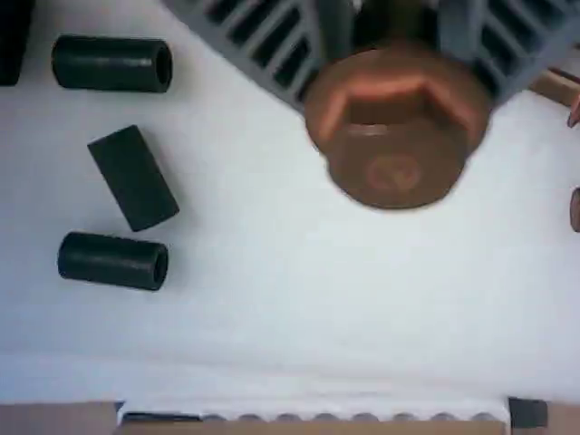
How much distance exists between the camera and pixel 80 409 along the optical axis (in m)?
0.24

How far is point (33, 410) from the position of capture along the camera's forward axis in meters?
0.24

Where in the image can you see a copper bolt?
[394,136]

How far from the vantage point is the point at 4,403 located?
0.24 meters

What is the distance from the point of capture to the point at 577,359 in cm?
26.2

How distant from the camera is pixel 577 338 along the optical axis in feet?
0.86

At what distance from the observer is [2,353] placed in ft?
0.82
